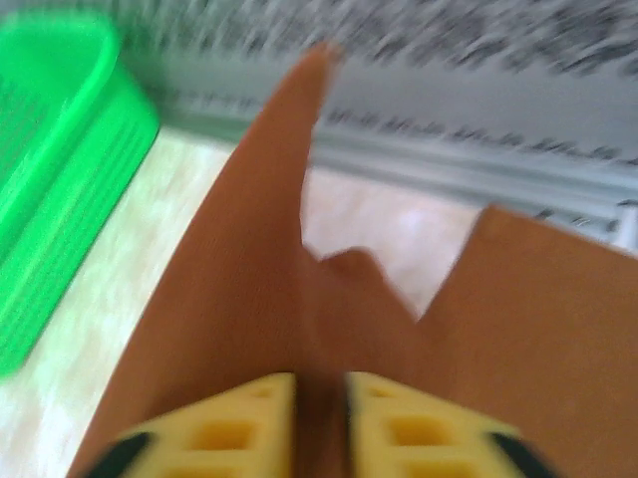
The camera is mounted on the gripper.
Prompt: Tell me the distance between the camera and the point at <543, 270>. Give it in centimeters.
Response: 21.5cm

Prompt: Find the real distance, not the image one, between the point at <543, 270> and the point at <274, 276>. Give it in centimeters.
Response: 17.9cm

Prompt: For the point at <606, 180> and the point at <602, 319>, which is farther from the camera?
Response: the point at <606, 180>

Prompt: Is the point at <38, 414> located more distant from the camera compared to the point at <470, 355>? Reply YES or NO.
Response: YES

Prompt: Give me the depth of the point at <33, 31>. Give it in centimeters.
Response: 39.8cm

